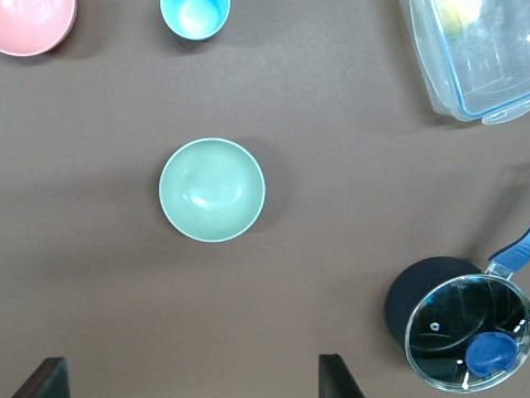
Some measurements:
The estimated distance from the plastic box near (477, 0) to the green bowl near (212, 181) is 39.2cm.
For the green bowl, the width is 13.8cm.
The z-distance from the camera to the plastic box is 50.4cm.
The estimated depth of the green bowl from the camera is 58.0cm.
